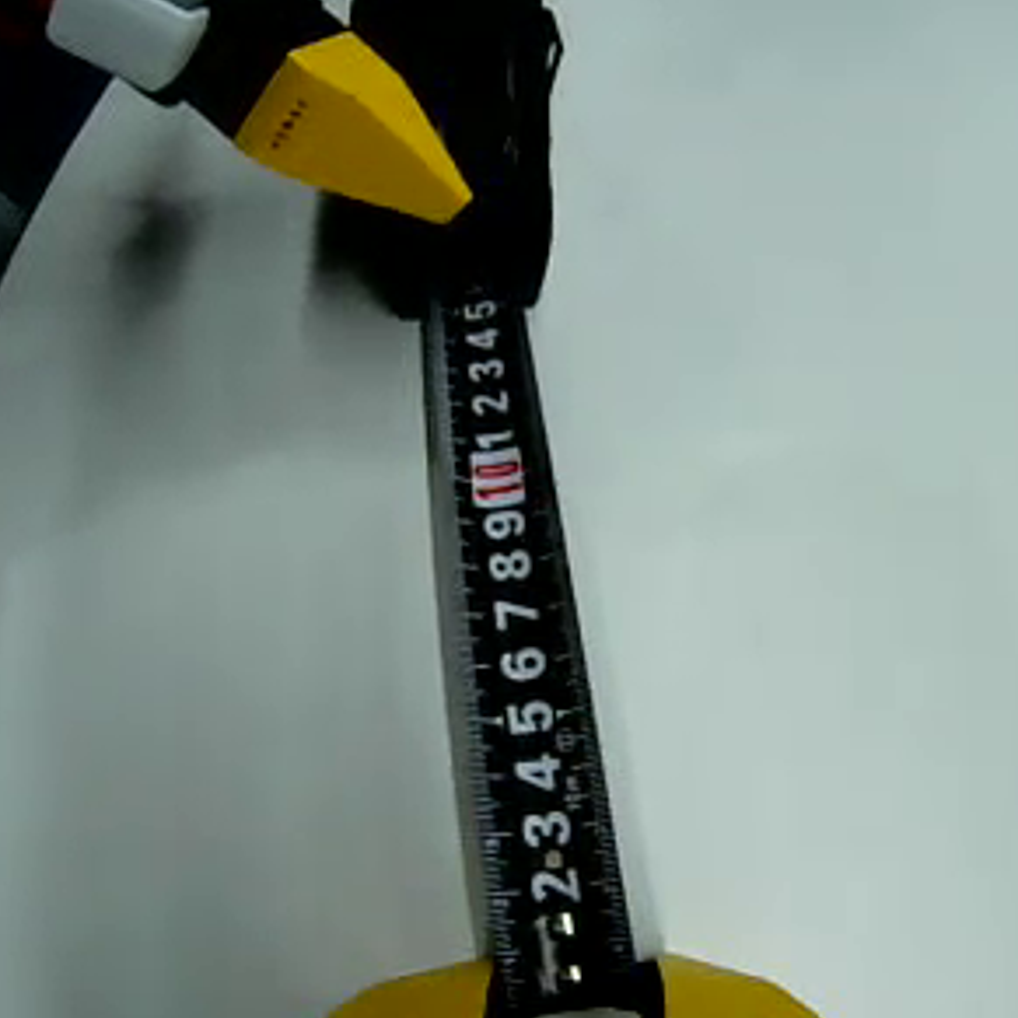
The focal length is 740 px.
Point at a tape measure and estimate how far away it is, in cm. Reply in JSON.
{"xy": [533, 771], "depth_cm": 12.0}
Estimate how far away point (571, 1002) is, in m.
0.103
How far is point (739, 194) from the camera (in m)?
0.198
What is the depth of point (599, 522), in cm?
15.5
